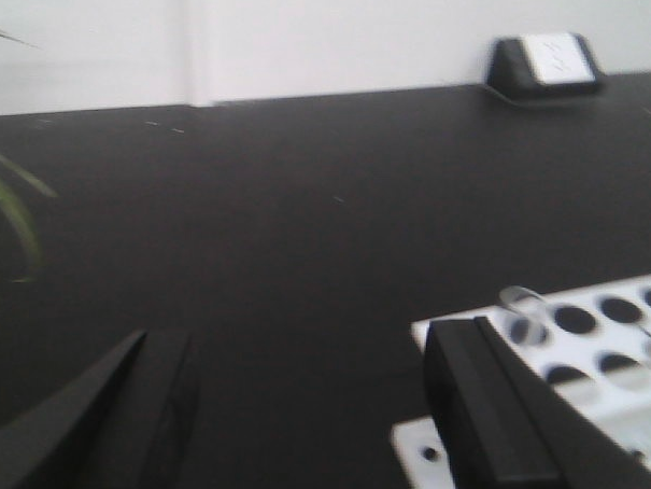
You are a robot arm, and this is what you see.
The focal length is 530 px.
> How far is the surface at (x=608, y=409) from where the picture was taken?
Approximately 0.235 metres.
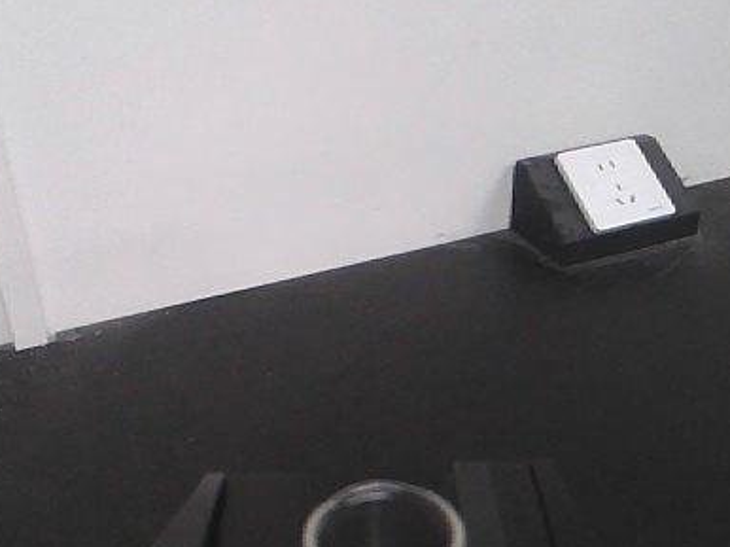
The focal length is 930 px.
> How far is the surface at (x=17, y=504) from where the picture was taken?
Approximately 0.562 metres.
